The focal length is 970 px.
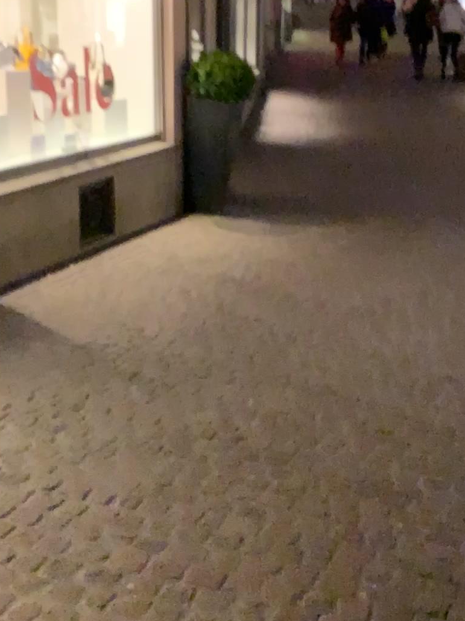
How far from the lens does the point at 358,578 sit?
275cm

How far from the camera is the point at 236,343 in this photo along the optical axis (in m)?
4.91

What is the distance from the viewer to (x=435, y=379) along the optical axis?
470cm

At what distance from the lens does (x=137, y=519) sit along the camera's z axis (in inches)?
118

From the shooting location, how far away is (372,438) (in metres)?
3.87

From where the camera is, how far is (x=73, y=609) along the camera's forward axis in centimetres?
251

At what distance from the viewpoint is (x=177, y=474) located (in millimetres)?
3362

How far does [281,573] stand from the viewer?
9.01 ft
